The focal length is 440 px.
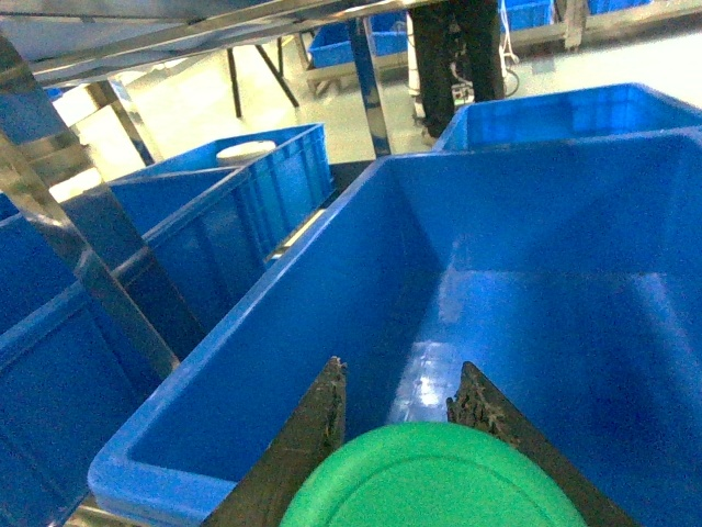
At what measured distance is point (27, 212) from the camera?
0.28 m

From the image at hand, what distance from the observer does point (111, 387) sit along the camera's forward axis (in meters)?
0.42

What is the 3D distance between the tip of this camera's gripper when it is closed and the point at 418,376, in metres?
0.37

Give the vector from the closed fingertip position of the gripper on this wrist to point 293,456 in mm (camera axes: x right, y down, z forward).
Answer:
(-19, 5, -35)

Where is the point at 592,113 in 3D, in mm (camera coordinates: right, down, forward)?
(450, -302, 836)

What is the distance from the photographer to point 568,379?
0.41 metres

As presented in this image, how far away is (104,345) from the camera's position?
41.2 centimetres

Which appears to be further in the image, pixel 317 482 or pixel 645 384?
pixel 645 384

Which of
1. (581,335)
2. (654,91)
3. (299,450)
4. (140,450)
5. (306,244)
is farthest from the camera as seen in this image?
(654,91)

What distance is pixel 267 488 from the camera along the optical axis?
2.42 inches

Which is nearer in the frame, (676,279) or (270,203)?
(676,279)

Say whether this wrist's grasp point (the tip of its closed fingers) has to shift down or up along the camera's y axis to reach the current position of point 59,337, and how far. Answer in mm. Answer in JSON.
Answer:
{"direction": "down", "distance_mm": 34}

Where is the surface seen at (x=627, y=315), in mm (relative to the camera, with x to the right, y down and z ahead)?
(289, 48, 467)

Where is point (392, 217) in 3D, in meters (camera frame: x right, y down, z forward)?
(0.042, -0.067, 0.557)

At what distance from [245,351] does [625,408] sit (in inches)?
12.86

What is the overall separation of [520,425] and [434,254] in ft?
1.78

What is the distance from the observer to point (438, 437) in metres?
0.07

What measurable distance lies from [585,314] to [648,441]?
16.2 centimetres

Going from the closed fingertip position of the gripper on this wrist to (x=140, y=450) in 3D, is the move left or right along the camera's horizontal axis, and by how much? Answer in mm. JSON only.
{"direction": "left", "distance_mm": 114}

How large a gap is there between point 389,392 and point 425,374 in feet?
0.14

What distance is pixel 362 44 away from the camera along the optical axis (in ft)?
2.80

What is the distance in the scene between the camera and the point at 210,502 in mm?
172

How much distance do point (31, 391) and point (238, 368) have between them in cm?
20.3

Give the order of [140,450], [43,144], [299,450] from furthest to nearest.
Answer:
1. [43,144]
2. [140,450]
3. [299,450]

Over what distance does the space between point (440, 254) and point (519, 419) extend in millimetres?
542

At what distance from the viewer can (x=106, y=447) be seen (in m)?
0.21

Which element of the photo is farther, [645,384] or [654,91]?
[654,91]
